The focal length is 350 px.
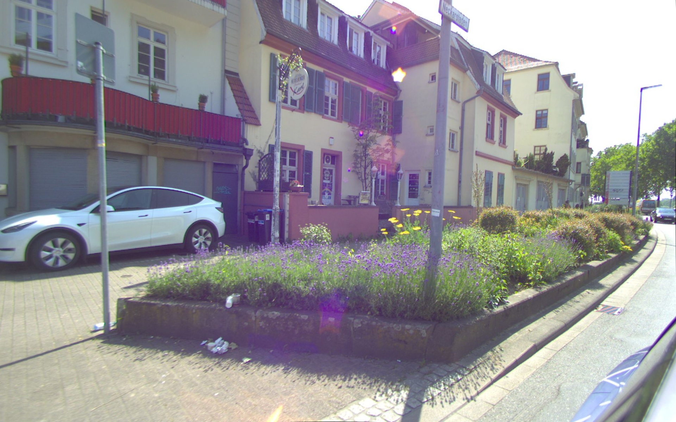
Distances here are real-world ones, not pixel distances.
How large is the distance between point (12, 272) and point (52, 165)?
323cm

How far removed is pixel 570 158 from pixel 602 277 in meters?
30.8

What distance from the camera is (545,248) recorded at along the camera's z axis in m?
5.75

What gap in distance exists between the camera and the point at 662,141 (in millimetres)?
54432

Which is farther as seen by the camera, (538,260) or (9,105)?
(9,105)

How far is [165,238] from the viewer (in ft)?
26.5

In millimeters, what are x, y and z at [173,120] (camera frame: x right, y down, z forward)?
(-4703, -2463, 10293)

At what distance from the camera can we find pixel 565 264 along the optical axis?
5689mm

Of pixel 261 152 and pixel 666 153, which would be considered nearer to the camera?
pixel 261 152

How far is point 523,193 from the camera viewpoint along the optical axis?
2534cm

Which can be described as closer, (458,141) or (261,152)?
(261,152)

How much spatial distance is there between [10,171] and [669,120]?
3122 inches

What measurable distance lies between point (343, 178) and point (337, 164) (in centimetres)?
68

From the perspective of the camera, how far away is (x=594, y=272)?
6531 millimetres

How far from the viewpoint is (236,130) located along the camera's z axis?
1168 cm

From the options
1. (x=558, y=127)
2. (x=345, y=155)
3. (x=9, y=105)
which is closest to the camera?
(x=9, y=105)

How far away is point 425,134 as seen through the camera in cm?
1742

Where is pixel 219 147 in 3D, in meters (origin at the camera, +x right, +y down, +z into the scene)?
(-3.61, -1.82, 11.03)

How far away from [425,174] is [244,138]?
948cm

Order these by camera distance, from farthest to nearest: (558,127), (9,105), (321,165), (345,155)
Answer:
(558,127) > (345,155) > (321,165) > (9,105)

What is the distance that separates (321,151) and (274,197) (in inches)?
214

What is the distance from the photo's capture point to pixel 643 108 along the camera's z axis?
1722cm

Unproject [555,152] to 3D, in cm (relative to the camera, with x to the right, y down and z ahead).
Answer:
(2146, -503, 3374)
